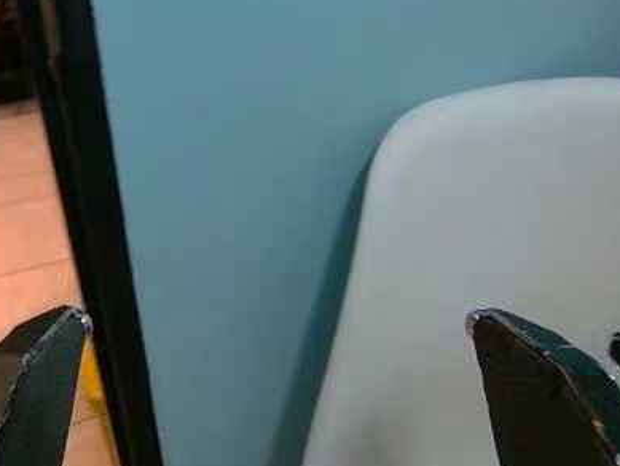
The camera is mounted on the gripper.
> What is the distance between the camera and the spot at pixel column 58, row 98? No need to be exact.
I'd estimate 35 centimetres.
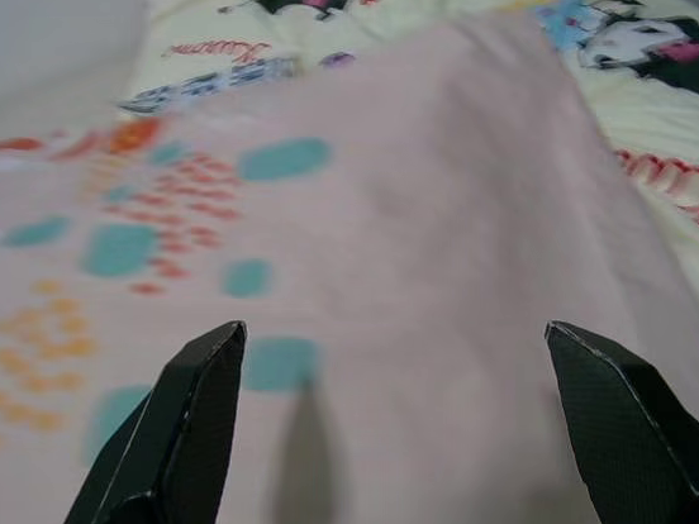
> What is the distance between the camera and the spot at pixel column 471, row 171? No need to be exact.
I'd estimate 21 centimetres.
